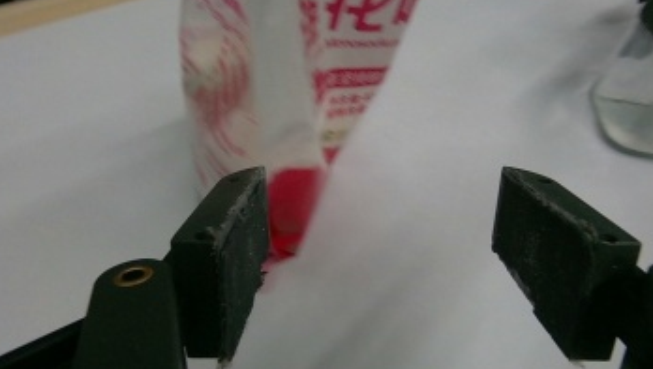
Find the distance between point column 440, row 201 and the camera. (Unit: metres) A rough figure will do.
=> 0.23 m
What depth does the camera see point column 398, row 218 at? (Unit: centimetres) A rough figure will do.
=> 22 cm
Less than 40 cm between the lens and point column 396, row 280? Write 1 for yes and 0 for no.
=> 1
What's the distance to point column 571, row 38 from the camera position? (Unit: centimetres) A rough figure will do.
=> 36 cm
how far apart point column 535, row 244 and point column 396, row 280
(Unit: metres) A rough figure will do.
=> 0.12 m
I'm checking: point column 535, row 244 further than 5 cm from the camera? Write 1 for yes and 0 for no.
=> 1
